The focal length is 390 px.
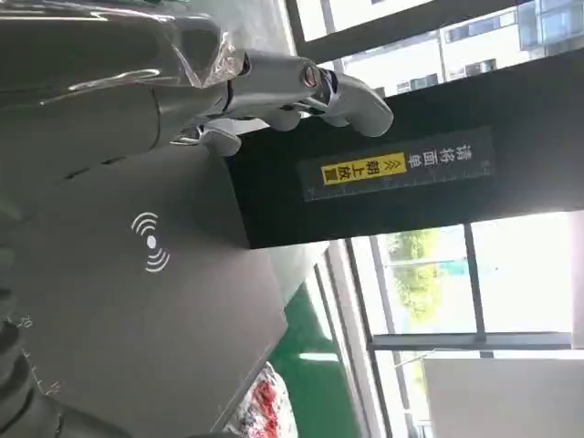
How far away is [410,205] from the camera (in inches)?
16.51

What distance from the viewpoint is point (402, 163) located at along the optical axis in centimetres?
40.8

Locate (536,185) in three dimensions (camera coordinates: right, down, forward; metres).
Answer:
(0.230, -0.031, 0.365)

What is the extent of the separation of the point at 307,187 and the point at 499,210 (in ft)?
0.672

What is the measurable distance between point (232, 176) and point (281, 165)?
75mm

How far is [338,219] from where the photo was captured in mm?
458

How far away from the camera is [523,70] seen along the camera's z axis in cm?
34.8

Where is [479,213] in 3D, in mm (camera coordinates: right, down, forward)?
(189, -6, 391)

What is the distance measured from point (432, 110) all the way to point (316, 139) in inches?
4.94

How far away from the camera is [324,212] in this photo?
46.3 centimetres

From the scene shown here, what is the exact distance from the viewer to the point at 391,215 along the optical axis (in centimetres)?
43.1

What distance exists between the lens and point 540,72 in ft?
1.127

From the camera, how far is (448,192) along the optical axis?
39.9 centimetres

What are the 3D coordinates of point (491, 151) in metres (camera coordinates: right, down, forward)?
(0.192, -0.065, 0.373)

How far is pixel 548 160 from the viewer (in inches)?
14.04

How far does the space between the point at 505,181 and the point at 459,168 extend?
0.043 m

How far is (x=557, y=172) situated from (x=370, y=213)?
0.598 feet

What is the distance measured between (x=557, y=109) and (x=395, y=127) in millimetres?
143
